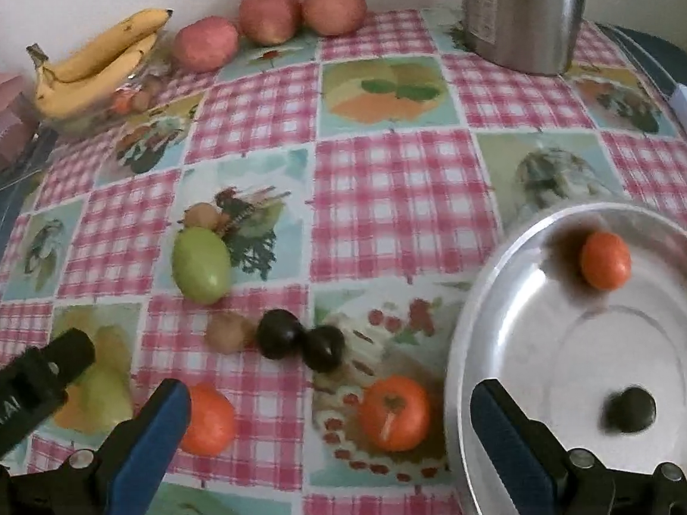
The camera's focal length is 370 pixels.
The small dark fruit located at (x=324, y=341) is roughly 0.022 metres across.
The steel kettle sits 0.209 metres from the camera.
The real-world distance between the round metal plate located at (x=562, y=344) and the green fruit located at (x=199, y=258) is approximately 0.221 metres.
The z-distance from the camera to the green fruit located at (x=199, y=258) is 0.210 metres.
